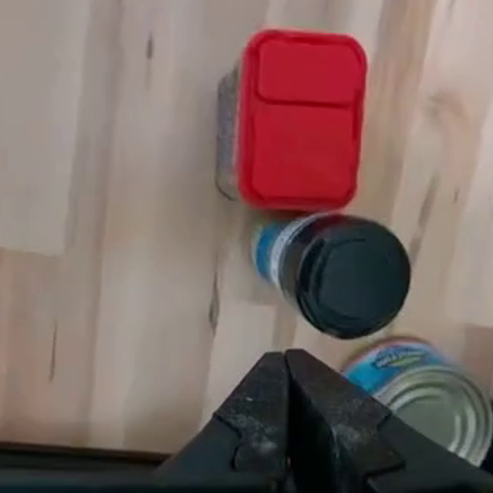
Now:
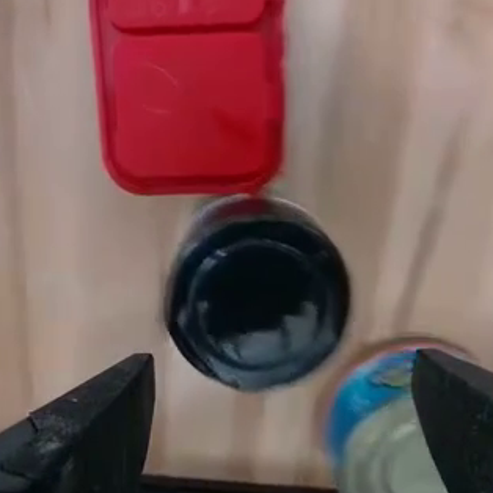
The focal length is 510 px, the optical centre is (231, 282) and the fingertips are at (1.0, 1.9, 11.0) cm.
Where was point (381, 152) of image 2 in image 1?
[381, 196]
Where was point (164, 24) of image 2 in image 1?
[291, 99]
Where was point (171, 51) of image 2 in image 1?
[293, 116]
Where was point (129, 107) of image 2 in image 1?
[263, 150]
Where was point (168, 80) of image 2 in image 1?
[290, 134]
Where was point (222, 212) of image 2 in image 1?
[324, 222]
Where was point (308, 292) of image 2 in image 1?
[392, 278]
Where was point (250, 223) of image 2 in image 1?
[356, 228]
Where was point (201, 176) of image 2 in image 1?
[305, 198]
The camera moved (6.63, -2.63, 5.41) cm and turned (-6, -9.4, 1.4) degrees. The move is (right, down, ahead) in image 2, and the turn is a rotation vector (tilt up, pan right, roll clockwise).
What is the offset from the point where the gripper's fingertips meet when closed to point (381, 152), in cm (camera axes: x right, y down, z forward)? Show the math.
In image 1: (381, 196)
Lens distortion: small
Without the rotation = (381, 196) rotated by (6, 9.4, -1.4) degrees = (480, 127)
Shift in x = 480 − 381 = 99 px
Pixels from centre = 480 − 231 = 249 px
Depth = (focal length × move right − pixels from centre × move ahead) / shift = (510 × 6.63 − 249 × 5.41) / 99 = (3381.3 − 1347.09) / 99 = 2034.21 / 99 = 20.5 cm
Right of the camera = (x − centre x) × depth / focal length = (381 − 231) × 20.5 / 510 = 6.0 cm
Down from the camera = (y − centre y) × depth / focal length = (152 − 282) × 20.5 / 510 = -5.2 cm
Offset = (right, down, depth) − fingertips = (6.0, -5.2, 20.5) − (1.0, 1.9, 11.0) = (5.0, -7.1, 9.5) cm
Between the fingers? no
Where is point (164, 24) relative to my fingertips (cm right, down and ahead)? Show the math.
In image 1: (291, 99)
Lens distortion: small
Without the rotation = (291, 99) rotated by (6, 9.4, -1.4) degrees = (378, 26)
Shift in x = 378 − 164 = 214 px
Pixels from centre = 378 − 231 = 147 px
Depth = (focal length × move right − pixels from centre × move ahead) / shift = (510 × 6.63 − 147 × 5.41) / 214 = (3381.3 − 795.27) / 214 = 2586.03 / 214 = 12.1 cm
Right of the camera = (x − centre x) × depth / focal length = (164 − 231) × 12.1 / 510 = -1.6 cm
Down from the camera = (y − centre y) × depth / focal length = (24 − 282) × 12.1 / 510 = -6.1 cm
Offset = (right, down, depth) − fingertips = (-1.6, -6.1, 12.1) − (1.0, 1.9, 11.0) = (-2.6, -8.0, 1.1) cm
Between the fingers? no
